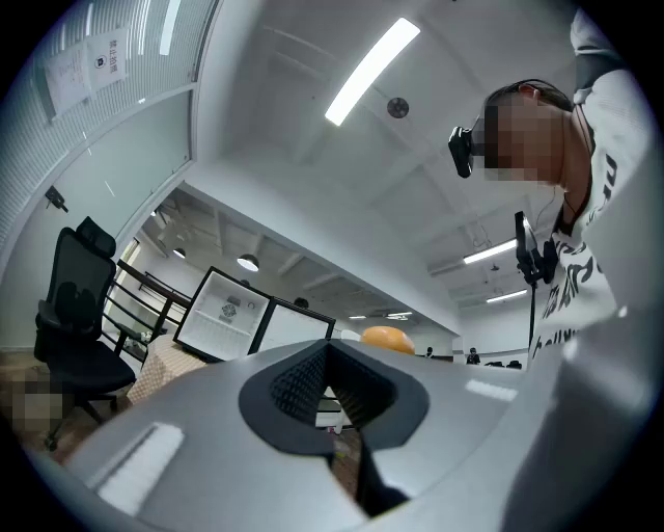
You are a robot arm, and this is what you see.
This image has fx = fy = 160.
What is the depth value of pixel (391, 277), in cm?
291.3
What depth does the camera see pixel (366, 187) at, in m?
2.686
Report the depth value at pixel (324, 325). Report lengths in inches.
35.9
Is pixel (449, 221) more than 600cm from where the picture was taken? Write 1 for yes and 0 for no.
0
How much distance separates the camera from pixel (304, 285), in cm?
558.2
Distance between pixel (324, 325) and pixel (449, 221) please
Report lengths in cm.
324.4
